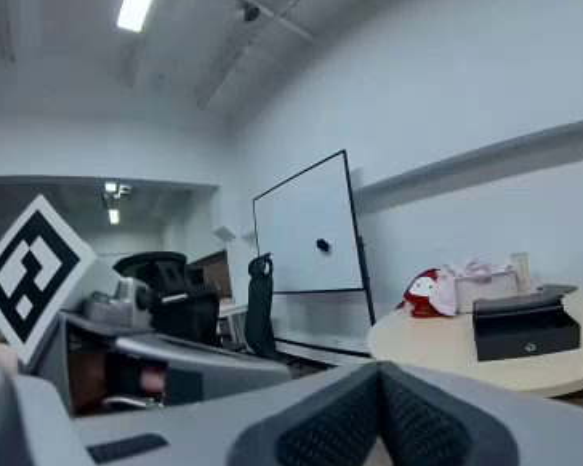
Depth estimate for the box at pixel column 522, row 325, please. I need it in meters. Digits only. 0.39
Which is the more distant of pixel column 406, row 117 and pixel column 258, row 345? pixel column 258, row 345
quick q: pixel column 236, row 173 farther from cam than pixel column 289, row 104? yes
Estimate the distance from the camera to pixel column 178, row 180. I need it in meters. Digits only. 2.78
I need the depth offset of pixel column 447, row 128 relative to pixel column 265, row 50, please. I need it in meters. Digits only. -1.16
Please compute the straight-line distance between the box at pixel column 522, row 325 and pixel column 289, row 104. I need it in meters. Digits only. 2.40
